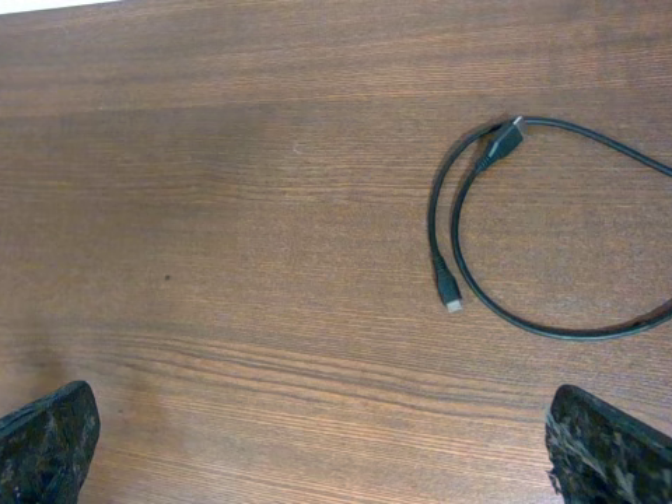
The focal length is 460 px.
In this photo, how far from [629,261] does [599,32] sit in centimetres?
20.4

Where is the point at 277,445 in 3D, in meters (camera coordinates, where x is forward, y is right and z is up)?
(0.369, -0.047, -0.158)

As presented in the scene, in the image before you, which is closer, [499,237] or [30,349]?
[499,237]

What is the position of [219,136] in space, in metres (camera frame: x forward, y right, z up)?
(0.452, -0.118, 0.116)

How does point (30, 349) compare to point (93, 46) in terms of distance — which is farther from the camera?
point (93, 46)

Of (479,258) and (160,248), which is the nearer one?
(479,258)

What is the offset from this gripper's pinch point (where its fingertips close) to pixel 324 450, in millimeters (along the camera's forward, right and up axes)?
(266, -7, -123)

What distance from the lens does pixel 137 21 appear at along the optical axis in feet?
1.685

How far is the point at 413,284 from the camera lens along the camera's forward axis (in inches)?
14.90

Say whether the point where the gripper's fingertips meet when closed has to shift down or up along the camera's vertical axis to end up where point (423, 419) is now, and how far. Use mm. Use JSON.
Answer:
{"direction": "down", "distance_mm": 94}

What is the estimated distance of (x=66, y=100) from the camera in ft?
1.663

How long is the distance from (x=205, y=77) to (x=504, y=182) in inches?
12.58

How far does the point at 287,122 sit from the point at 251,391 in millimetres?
252

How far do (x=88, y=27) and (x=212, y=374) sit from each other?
1.442ft

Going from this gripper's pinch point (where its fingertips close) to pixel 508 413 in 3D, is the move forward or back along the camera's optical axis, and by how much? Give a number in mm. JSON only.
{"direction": "forward", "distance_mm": 246}

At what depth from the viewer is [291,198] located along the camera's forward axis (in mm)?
420

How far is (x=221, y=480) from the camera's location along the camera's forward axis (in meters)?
0.371

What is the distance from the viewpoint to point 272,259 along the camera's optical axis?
1.342 ft

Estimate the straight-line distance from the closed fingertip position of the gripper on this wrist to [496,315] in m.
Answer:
0.295

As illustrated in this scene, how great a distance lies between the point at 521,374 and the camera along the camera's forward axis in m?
0.346

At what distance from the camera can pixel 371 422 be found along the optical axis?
0.359m

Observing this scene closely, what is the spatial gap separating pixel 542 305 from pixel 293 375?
20.6 centimetres

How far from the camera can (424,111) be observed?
0.414m

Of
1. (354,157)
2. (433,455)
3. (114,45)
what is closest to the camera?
(433,455)

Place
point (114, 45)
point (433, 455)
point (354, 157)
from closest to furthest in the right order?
point (433, 455), point (354, 157), point (114, 45)

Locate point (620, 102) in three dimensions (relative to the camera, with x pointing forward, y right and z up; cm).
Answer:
(38.1, 23.6, 12.4)

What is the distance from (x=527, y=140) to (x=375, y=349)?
0.217 metres
